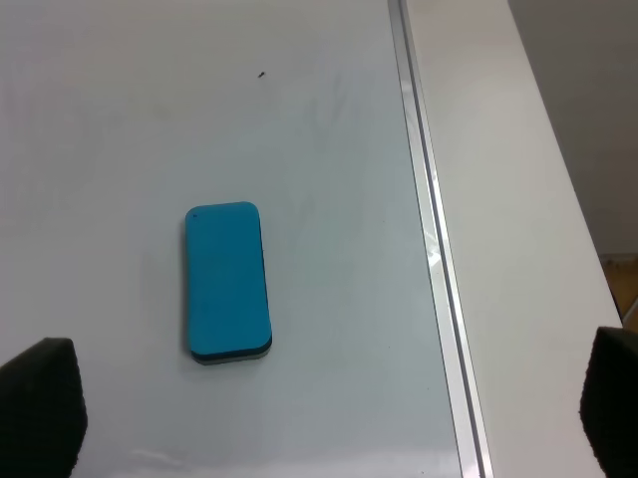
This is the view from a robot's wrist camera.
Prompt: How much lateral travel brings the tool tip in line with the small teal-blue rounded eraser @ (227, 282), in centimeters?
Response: Seen from the wrist camera, the small teal-blue rounded eraser @ (227, 282) is offset from the fingertips by 6.0 centimeters left.

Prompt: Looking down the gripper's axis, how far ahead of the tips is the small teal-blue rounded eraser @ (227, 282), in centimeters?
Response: The small teal-blue rounded eraser @ (227, 282) lies ahead of the gripper tips, along the gripper axis, by 24.2 centimeters.

